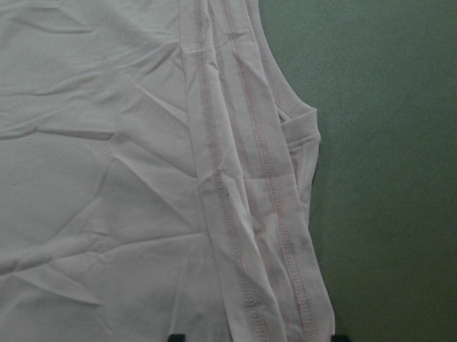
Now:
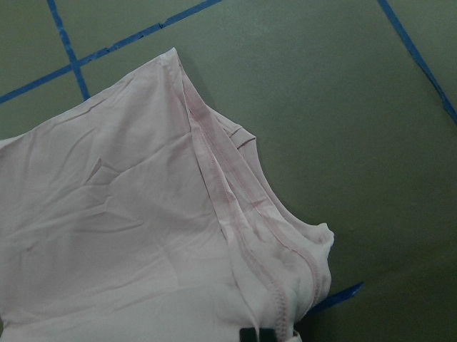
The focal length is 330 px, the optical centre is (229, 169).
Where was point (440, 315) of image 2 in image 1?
out of view
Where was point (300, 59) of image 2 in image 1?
[416, 62]
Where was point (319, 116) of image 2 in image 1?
[438, 160]
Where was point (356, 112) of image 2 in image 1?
out of view
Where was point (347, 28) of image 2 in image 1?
out of view
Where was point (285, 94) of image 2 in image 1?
[380, 113]
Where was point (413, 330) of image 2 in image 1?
out of view
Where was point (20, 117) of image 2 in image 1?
out of view
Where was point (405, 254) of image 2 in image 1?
out of view
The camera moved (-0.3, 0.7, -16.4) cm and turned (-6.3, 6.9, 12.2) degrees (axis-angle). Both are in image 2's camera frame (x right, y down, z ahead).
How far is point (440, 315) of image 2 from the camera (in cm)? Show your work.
Same point in image 1: out of view, so can't triangulate
Depth ≈ 33.9 cm
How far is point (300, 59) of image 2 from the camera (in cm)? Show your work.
Same point in image 1: (416, 62)
Lens distortion: small
Corrected for the turn = (416, 62) rotated by (6.3, -6.9, -12.2) degrees = (345, -6)
Parallax in y = -6 - 59 = -65 px
Pixels from centre = -6 - 169 = -175 px
Depth = (focal length × move down - pixels from centre × move ahead) / parallax = (330 × 0.7 - (-175) × (-16.4)) / (-65) = (231 - 2870) / (-65) = -2639 / (-65) = 40.6 cm
